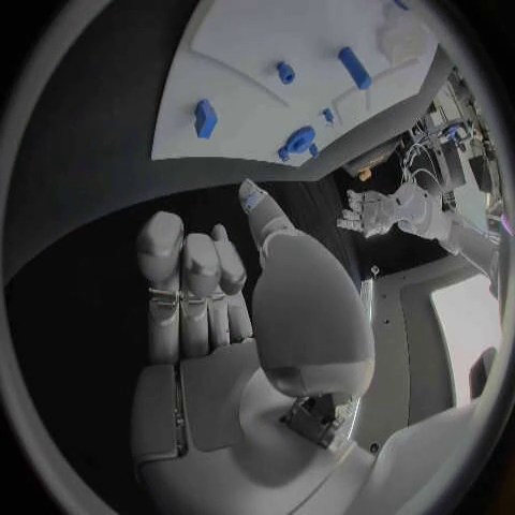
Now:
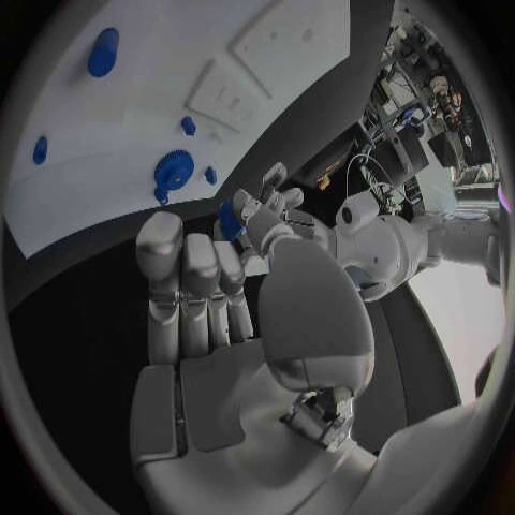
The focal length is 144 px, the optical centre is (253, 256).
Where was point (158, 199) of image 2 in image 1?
[283, 155]
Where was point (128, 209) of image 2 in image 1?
[257, 155]
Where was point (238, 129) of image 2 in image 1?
[344, 125]
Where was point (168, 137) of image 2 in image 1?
[314, 117]
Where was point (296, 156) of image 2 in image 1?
[358, 148]
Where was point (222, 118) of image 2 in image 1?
[343, 117]
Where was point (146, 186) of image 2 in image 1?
[280, 142]
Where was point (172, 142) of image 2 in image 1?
[313, 120]
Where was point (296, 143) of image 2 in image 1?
[363, 139]
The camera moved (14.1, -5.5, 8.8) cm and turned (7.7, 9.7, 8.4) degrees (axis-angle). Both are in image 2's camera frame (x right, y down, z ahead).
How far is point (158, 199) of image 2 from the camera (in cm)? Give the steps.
Match in image 1: (283, 155)
Lens distortion: too large to triangulate
Depth: about 18.9 cm
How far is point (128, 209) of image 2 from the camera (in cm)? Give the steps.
Match in image 1: (257, 155)
Lens distortion: too large to triangulate
Depth: about 17.1 cm
